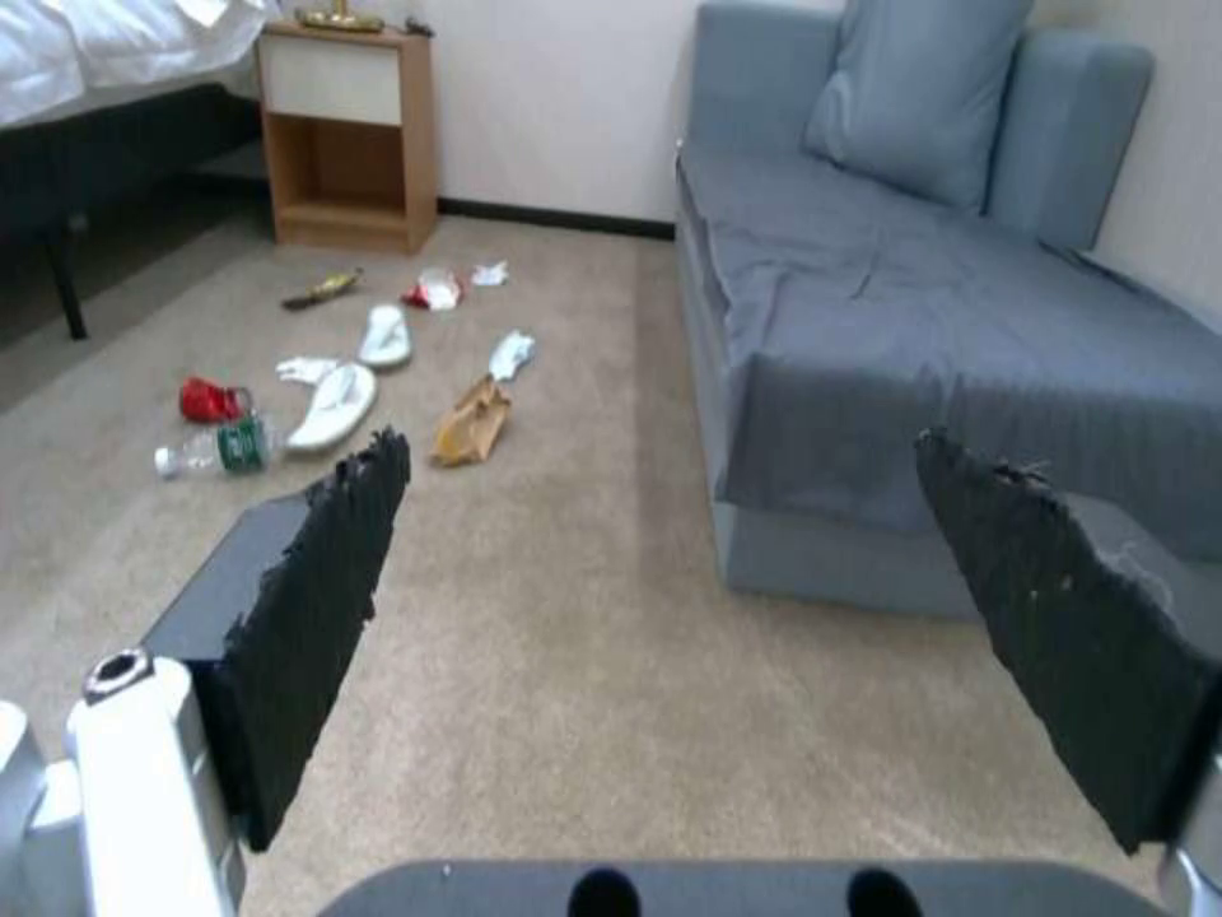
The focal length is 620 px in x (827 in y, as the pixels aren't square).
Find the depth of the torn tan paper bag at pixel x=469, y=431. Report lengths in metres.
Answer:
1.069 metres
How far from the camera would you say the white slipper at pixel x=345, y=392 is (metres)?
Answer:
1.153 metres
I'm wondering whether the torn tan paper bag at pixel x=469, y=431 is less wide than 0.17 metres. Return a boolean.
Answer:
true
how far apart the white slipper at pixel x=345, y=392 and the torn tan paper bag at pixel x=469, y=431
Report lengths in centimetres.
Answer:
27.2 centimetres
